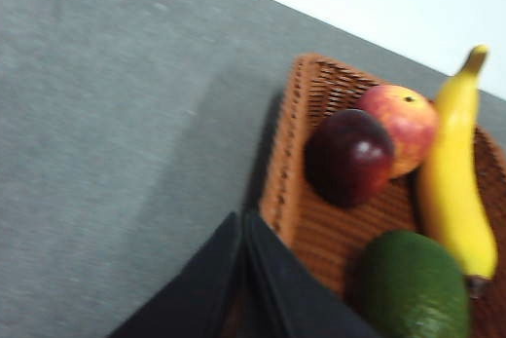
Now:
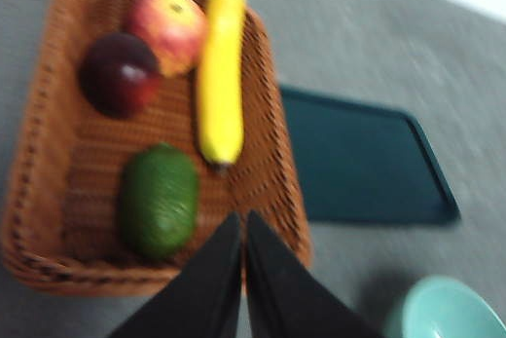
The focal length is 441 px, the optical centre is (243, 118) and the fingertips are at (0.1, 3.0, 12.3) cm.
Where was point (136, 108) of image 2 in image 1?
[366, 195]
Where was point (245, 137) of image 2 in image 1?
[498, 256]
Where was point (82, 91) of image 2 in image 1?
[304, 171]
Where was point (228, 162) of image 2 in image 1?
[483, 278]
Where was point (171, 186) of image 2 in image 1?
[438, 270]
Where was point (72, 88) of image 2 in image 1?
[298, 162]
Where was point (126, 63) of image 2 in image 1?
[363, 137]
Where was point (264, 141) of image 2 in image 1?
out of view
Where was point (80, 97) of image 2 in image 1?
[302, 177]
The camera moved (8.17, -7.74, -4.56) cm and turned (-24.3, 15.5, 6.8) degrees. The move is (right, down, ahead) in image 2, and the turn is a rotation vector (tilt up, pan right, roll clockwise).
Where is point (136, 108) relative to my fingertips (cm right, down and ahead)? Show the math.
In image 1: (366, 195)
Lens distortion: small
Corrected for the turn = (366, 195) rotated by (24.3, -15.5, -6.8) degrees = (240, -3)
Parallax in y = -3 - 108 = -111 px
Pixels from centre = -3 - 118 = -121 px
Depth = (focal length · move down - pixels from centre · move ahead) / parallax = (441 · (-7.74) - (-121) · (-4.56)) / (-111) = (-3413.34 - 551.76) / (-111) = -3965.1 / (-111) = 35.7 cm
Right of the camera = (x - centre x) · depth / focal length = (136 - 243) · 35.7 / 441 = -8.7 cm
Down from the camera = (y - centre y) · depth / focal length = (108 - 118) · 35.7 / 441 = -0.8 cm
From the fingertips = (right, down, depth) - fingertips = (-8.7, -0.8, 35.7) - (0.1, 3.0, 12.3) = (-8.8, -3.8, 23.4) cm
Between the fingers? no
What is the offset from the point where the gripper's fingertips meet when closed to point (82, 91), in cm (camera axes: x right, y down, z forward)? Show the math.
In image 1: (304, 171)
Lens distortion: small
Corrected for the turn = (304, 171) rotated by (24.3, -15.5, -6.8) degrees = (177, -22)
Parallax in y = -22 - 91 = -113 px
Pixels from centre = -22 - 118 = -140 px
Depth = (focal length · move down - pixels from centre · move ahead) / parallax = (441 · (-7.74) - (-140) · (-4.56)) / (-113) = (-3413.34 - 638.4) / (-113) = -4051.74 / (-113) = 35.9 cm
Right of the camera = (x - centre x) · depth / focal length = (82 - 243) · 35.9 / 441 = -13.1 cm
Down from the camera = (y - centre y) · depth / focal length = (91 - 118) · 35.9 / 441 = -2.2 cm
From the fingertips = (right, down, depth) - fingertips = (-13.1, -2.2, 35.9) - (0.1, 3.0, 12.3) = (-13.2, -5.2, 23.6) cm
Between the fingers? no
